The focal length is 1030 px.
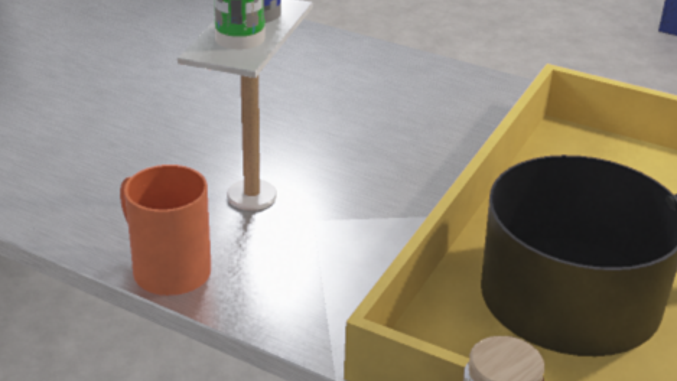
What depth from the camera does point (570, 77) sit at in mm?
1396

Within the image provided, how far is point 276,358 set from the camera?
1.044 m

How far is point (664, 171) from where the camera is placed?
1335mm

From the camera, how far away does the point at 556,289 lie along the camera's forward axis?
3.314 feet

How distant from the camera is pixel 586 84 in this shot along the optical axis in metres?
1.390

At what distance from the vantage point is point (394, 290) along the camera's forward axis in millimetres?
1046

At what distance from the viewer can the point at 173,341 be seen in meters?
2.052

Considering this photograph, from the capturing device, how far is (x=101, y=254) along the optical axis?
116.7cm

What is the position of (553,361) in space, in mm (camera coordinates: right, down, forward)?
(215, 171, 1044)

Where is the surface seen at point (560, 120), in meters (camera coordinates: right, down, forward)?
(0.307, -0.097, 1.432)

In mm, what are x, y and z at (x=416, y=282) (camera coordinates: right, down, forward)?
(83, 98, 1107)

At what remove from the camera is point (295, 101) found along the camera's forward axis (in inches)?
57.62
